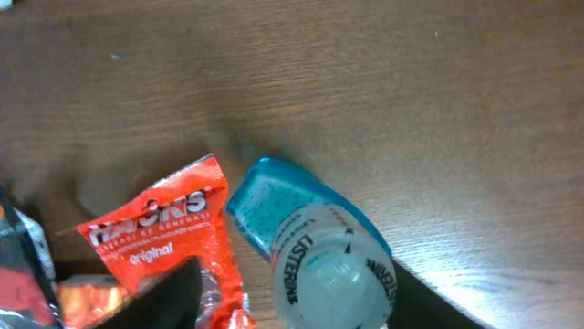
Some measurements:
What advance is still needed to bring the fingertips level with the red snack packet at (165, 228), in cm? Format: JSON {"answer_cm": 10.0}
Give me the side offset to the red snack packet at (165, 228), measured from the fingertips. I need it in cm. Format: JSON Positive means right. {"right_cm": -8.9}
